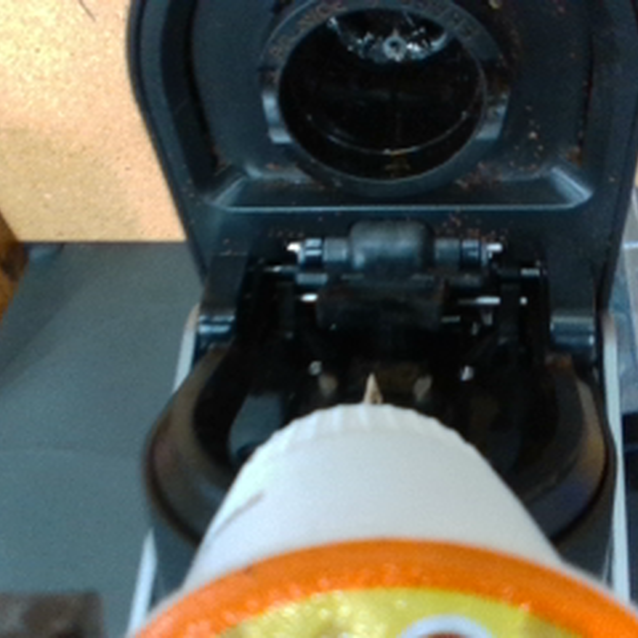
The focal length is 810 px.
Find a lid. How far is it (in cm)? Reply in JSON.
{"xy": [307, 118], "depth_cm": 20.9}
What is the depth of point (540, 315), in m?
0.216
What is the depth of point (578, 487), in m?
0.163
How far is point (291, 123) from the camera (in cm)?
20.4
